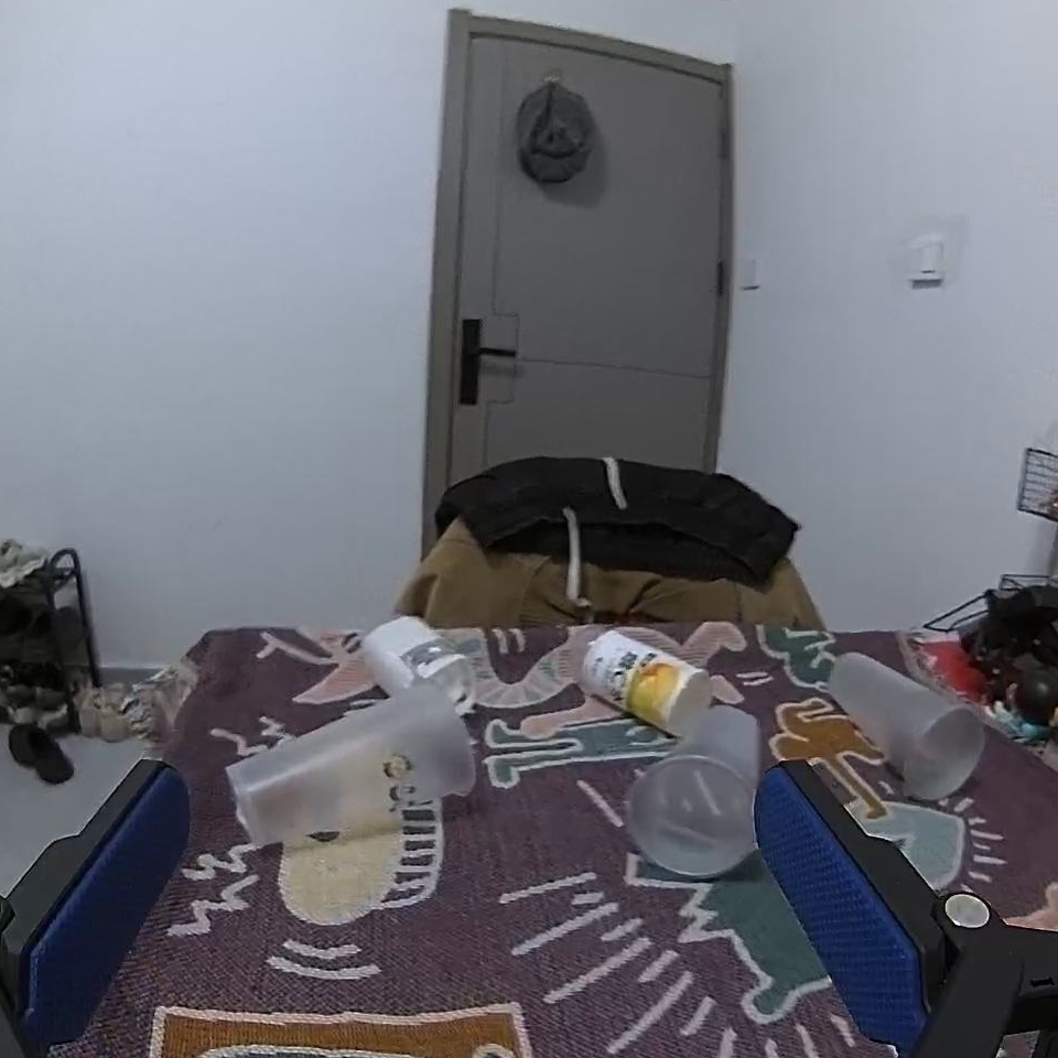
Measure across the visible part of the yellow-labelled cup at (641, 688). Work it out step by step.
Actual size ≈ 6.2 cm
Endpoints: (628, 716), (660, 652)
Size in pixels = √((660 - 628)² + (716 - 652)²) = 72 px
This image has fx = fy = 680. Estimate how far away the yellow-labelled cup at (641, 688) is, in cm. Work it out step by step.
Distance from the camera = focal length · actual size / size in pixels = 680 · 6.2 / 72 = 58.6 cm
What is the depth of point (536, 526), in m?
0.90
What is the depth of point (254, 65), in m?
1.44
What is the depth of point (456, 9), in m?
1.46
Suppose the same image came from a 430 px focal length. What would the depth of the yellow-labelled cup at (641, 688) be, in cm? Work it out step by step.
Distance from the camera = focal length · actual size / size in pixels = 430 · 6.2 / 72 = 37.0 cm
